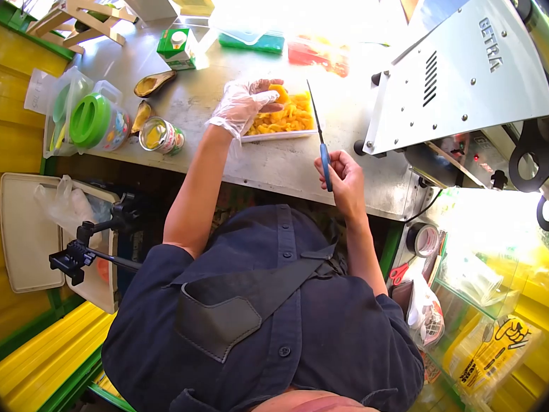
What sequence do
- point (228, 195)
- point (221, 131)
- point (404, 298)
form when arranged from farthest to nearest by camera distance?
point (228, 195)
point (404, 298)
point (221, 131)

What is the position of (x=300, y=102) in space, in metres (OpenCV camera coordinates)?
(0.062, -0.244, 0.470)

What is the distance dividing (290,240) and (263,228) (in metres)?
0.054

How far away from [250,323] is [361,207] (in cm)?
27.9

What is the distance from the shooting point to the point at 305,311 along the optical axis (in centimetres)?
21.0

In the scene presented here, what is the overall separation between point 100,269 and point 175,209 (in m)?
0.656

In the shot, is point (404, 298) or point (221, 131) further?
point (404, 298)

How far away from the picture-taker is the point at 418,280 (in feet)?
1.714

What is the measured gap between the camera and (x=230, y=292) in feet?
0.734

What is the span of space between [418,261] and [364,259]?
0.316 meters

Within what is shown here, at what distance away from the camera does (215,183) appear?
366 mm

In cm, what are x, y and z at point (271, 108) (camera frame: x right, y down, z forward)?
(-0.6, -18.2, 37.9)

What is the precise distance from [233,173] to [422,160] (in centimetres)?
41.9

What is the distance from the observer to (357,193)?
1.186 ft

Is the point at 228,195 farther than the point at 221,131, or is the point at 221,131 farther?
the point at 228,195

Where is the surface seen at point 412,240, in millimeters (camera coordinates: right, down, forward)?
(391, 100, 522)

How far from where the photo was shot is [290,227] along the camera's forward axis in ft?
1.276

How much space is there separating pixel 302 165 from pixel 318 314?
36.8 cm

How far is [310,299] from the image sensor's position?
0.753ft

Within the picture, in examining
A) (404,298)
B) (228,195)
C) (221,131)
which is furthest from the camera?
(228,195)

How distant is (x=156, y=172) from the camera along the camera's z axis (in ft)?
3.716

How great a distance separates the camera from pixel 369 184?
514 mm
